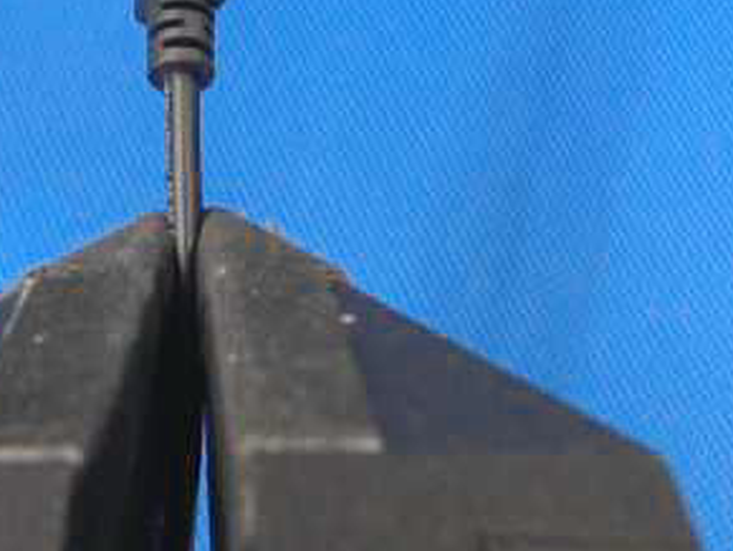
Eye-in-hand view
<question>The surface at <279, 168> and the surface at <261, 286>: which is further from the camera?
a: the surface at <261, 286>
b: the surface at <279, 168></question>
<answer>b: the surface at <279, 168></answer>
<question>Not the pixel distance, the real one: how far is the surface at <433, 49> from the surface at <557, 385>?
a: 3.0 centimetres
b: 5.8 centimetres</question>
<answer>b: 5.8 centimetres</answer>
<question>Depth comparison between the surface at <509, 476> and the surface at <21, 269>: which is farther?
a: the surface at <21, 269>
b: the surface at <509, 476></question>
<answer>a: the surface at <21, 269></answer>
<question>Need depth of the surface at <433, 49> from the camera.
a: 38.2 centimetres
b: 17.7 centimetres
c: 26.0 centimetres</question>
<answer>c: 26.0 centimetres</answer>
<question>Compute the depth of the surface at <557, 385> in camera coordinates.
a: 48.7 centimetres
b: 11.7 centimetres
c: 23.9 centimetres
d: 99.3 centimetres</question>
<answer>c: 23.9 centimetres</answer>
<question>How far from the camera would you say the surface at <686, 132> is?
a: 50.1 centimetres
b: 26.0 centimetres</question>
<answer>b: 26.0 centimetres</answer>
